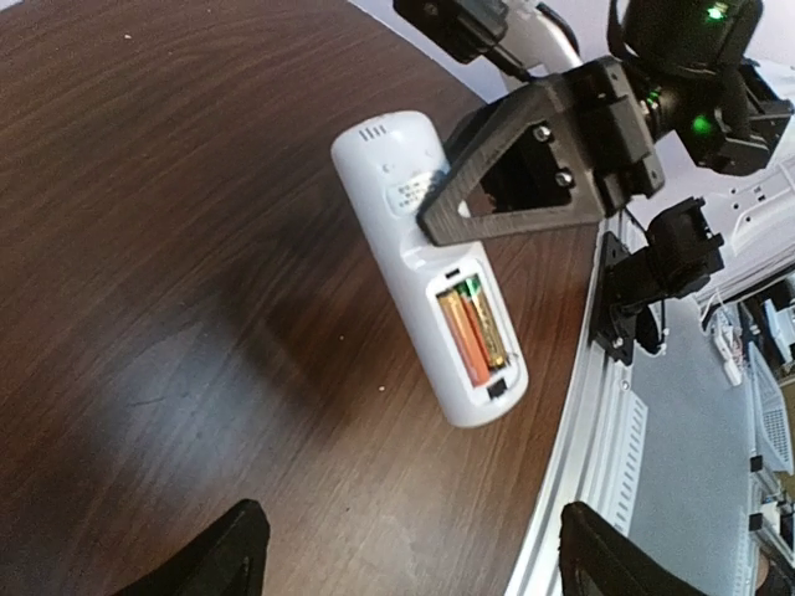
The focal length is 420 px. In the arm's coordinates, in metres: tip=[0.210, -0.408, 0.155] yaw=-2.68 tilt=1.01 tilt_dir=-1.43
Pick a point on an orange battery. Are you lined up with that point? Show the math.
Orange battery: pixel (451, 303)
Spot straight below the gripper: (293, 518)
Offset right in the image ≈ 0.032 m
Offset up in the image ≈ 0.087 m
Image right, in the arm's axes = (cos(yaw), sin(yaw)) = (cos(-2.68), sin(-2.68)) = (-0.895, -0.445)
Image up, in the arm's axes = (-sin(yaw), cos(yaw)) = (0.445, -0.895)
Move = offset right × image right + offset up × image up = 0.032 × (-0.895, -0.445) + 0.087 × (0.445, -0.895) = (0.010, -0.092) m
Goal = tip + move = (0.210, -0.408) + (0.010, -0.092) = (0.220, -0.500) m
Length of the move = √(0.010² + (-0.092)²) = 0.093 m
Lined up (within 0.02 m)? 0.093 ≥ 0.02, so no
